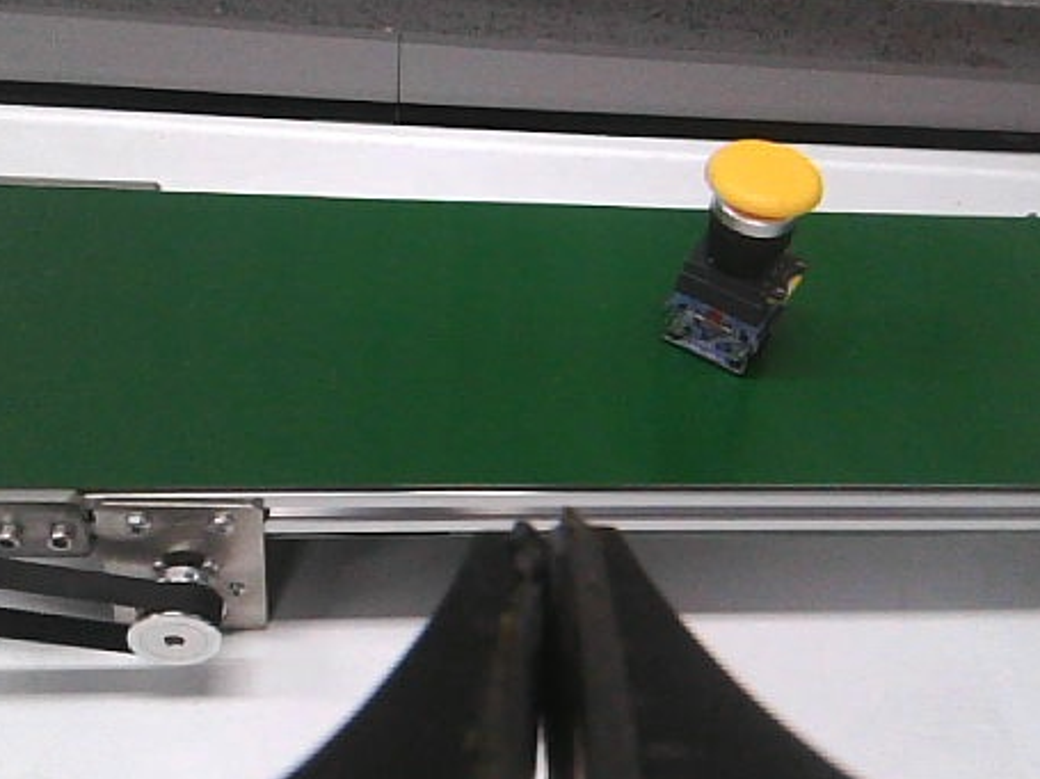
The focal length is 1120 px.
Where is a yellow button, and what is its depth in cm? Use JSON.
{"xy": [762, 179], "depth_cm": 35.4}
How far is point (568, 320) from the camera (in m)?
0.411
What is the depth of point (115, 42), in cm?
57.5
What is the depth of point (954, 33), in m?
0.595
